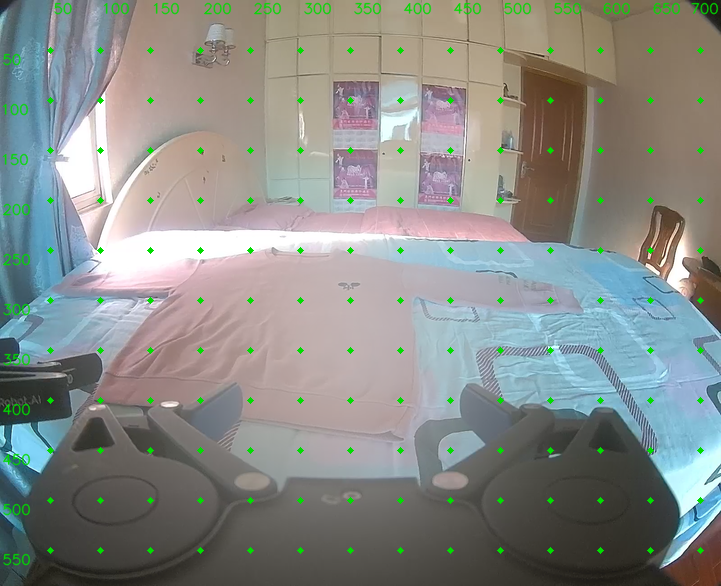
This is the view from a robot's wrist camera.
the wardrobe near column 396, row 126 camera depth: 8.2 feet
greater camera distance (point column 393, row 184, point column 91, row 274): Point column 393, row 184
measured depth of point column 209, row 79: 5.2 feet
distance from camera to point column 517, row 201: 9.8 feet
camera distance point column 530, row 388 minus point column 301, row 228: -5.1 feet
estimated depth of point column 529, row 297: 2.1 feet
